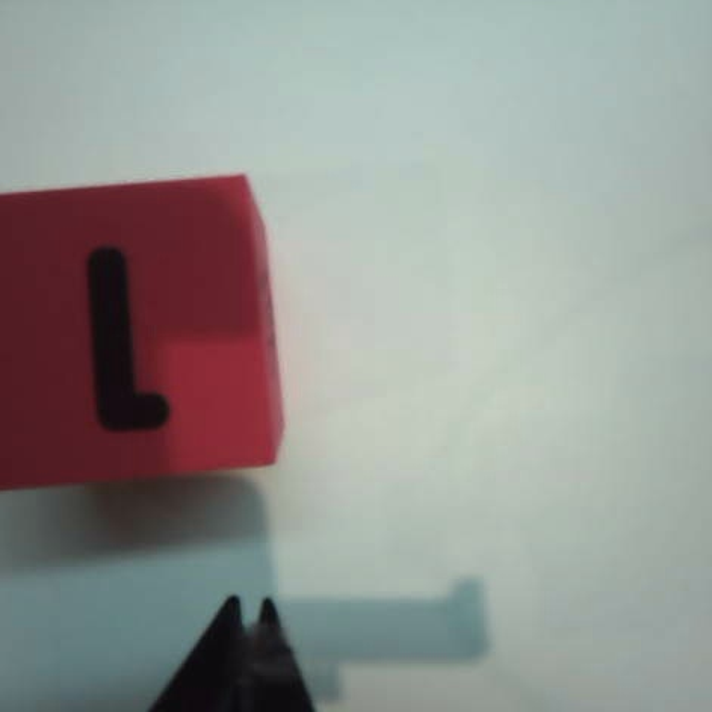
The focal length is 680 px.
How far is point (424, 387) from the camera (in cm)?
16.4
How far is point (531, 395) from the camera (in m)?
0.164
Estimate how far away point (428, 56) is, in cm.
16.5
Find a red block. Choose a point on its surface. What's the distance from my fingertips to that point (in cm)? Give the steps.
Where the fingertips would meet: pixel (248, 626), depth: about 9.5 cm
Red block: pixel (118, 333), depth: about 11.5 cm
Forward = object depth - fingertip depth = 11.5 - 9.5 = 2.0 cm
Right of the fingertips: about -2.4 cm
Down from the fingertips: about -4.1 cm
Total distance = sqrt(forward^2 + right^2 + down^2) = sqrt(2.0^2 + (-2.4)^2 + (-4.1)^2) = 5.2 cm
